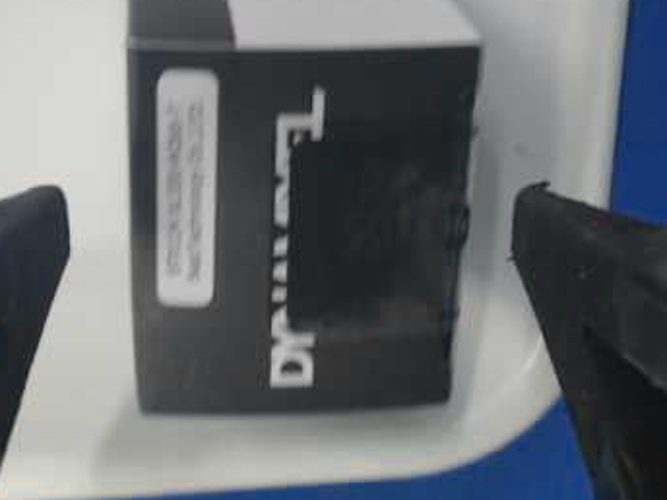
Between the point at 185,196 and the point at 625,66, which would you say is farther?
the point at 625,66

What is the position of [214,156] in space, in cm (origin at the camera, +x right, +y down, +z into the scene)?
(-1.6, -1.2, 16.6)

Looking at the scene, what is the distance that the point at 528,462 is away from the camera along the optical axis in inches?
10.78

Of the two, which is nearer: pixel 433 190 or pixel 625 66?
pixel 433 190

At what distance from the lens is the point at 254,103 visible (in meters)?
0.164

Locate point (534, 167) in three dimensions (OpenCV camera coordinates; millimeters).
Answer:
(32, -13, 201)

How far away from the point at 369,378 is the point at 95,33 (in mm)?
76

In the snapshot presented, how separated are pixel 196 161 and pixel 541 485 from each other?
14.2cm

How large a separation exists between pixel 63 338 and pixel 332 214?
0.071 m

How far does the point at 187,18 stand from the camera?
0.170 metres

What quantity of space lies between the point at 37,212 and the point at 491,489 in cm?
15.8

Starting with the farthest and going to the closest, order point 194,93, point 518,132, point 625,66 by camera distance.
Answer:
1. point 625,66
2. point 518,132
3. point 194,93

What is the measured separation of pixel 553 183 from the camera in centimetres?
19.9

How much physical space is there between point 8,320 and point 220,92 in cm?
4.3

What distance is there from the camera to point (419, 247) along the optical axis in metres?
0.176

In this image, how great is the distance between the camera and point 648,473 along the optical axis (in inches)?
5.18

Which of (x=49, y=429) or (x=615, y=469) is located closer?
(x=615, y=469)

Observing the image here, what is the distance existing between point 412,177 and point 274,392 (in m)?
0.038

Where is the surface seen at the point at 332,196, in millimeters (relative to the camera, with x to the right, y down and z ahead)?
(0, -7, 171)

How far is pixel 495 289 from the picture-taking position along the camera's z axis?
21.4 centimetres

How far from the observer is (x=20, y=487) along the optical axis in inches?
8.05

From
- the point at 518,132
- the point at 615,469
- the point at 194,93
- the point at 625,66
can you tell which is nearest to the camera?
the point at 615,469

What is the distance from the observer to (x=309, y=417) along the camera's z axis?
206 mm
